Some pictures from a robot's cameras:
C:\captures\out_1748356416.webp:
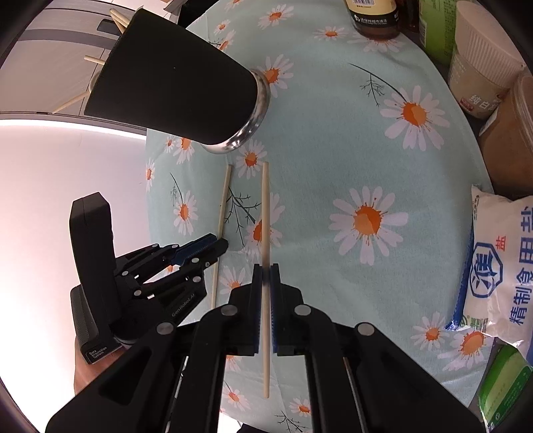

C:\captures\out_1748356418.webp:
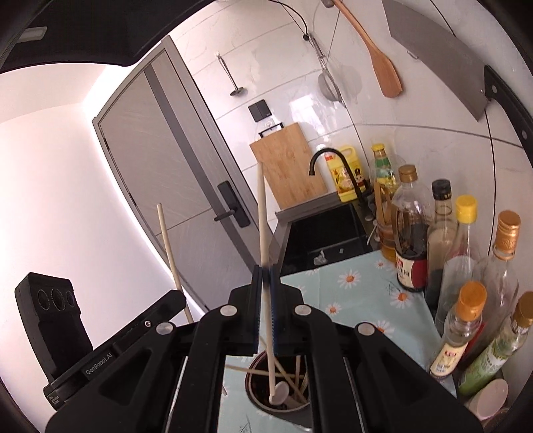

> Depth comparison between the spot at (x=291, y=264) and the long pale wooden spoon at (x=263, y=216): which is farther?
the spot at (x=291, y=264)
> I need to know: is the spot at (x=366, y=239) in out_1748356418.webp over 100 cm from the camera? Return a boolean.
false
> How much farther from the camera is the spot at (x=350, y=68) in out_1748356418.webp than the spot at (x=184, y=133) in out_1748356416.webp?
25.1 cm
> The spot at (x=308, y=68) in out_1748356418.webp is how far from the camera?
72.7 cm
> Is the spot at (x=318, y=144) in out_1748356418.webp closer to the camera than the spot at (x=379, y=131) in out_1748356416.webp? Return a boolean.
false
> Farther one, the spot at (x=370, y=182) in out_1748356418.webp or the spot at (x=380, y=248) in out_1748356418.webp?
the spot at (x=370, y=182) in out_1748356418.webp
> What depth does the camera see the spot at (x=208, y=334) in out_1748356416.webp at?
6.4 cm
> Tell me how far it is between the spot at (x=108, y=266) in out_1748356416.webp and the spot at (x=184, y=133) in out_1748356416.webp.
15.0 cm
